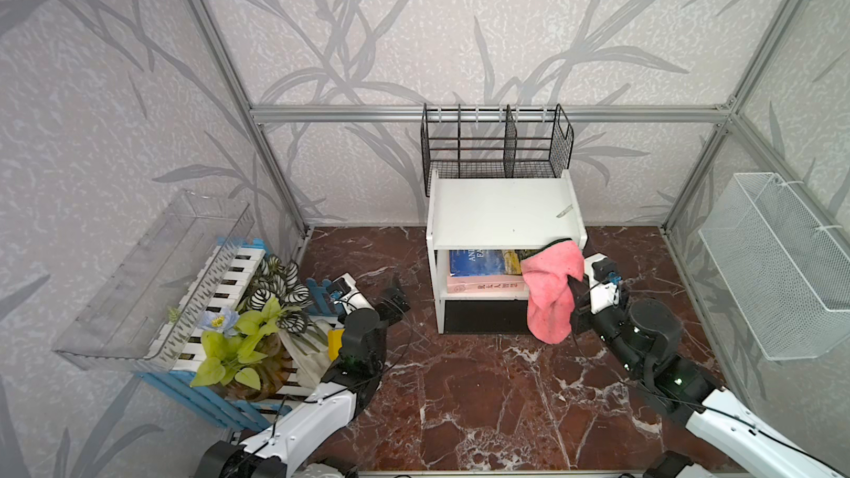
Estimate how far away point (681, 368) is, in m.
0.562
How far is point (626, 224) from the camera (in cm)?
127.8
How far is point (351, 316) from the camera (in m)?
0.651
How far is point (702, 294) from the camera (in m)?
1.121
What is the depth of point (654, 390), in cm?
53.7
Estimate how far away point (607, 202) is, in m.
1.221
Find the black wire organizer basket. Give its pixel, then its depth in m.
(537, 139), 1.048 m
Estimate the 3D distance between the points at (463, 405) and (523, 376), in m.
0.158
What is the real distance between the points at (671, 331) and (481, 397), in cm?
49.9
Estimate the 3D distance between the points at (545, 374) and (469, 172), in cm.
58.3
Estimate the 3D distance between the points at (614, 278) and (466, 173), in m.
0.645
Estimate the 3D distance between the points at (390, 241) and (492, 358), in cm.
49.7
